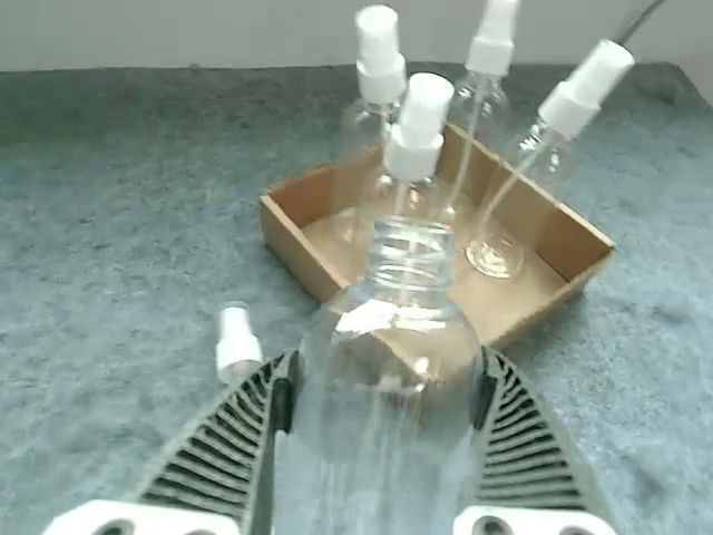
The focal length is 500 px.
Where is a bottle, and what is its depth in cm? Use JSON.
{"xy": [516, 214], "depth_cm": 29.3}
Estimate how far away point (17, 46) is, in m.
0.412
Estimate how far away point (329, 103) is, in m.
0.436
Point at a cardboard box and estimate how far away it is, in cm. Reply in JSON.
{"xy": [504, 307], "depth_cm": 30.9}
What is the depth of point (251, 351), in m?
0.253
